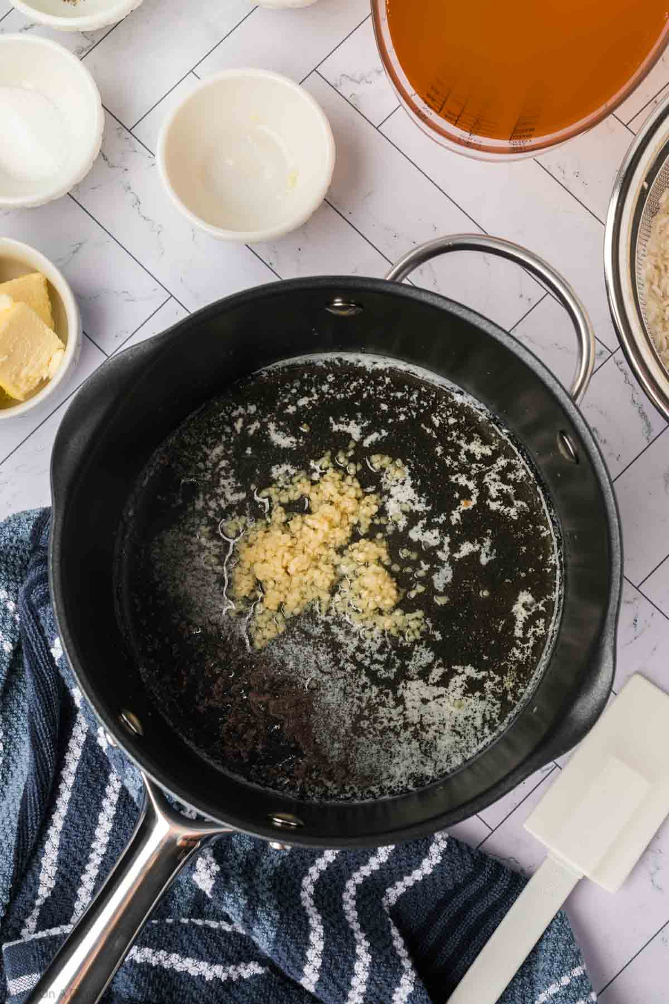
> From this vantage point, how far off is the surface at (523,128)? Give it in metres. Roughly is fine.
0.64 m
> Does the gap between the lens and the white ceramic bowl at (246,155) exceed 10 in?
yes
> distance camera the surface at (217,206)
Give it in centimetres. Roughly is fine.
68 cm
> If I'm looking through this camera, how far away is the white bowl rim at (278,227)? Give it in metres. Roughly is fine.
0.65 m
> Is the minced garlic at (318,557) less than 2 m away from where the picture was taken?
yes
